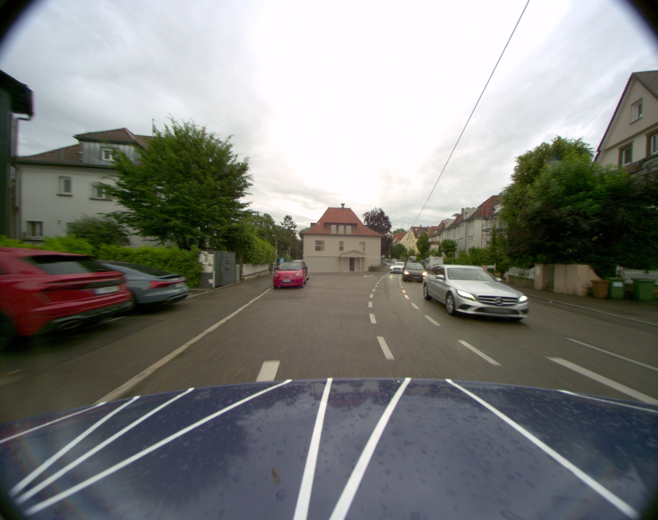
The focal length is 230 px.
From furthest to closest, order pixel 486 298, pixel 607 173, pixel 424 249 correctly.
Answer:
pixel 424 249
pixel 607 173
pixel 486 298

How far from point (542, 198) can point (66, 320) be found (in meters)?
19.4

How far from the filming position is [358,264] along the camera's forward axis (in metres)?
41.6

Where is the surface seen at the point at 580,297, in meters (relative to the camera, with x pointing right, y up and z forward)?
(12.38, -1.71, 11.45)

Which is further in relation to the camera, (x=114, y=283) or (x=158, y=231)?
(x=158, y=231)

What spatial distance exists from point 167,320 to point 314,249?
122 feet

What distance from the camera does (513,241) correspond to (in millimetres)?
17955

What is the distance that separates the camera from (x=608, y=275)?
11704mm

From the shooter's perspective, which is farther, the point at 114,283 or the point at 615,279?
the point at 615,279

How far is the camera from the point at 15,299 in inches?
135

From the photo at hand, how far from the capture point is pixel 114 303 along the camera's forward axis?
15.2ft

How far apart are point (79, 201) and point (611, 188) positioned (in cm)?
3133

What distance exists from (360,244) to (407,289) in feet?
104

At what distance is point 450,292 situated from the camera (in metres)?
6.91

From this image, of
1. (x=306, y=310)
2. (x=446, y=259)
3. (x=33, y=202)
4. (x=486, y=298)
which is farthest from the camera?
(x=446, y=259)

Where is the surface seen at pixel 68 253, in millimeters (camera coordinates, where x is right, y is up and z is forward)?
(-10157, 340, 8950)

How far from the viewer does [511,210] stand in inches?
1006

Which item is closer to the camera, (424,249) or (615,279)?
(615,279)

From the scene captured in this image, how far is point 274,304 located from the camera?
8777mm

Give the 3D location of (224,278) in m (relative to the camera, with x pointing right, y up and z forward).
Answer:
(-5.73, -0.84, 12.47)

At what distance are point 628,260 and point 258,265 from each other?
74.5 ft

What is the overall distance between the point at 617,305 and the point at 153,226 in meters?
21.3

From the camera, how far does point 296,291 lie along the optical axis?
1252 cm
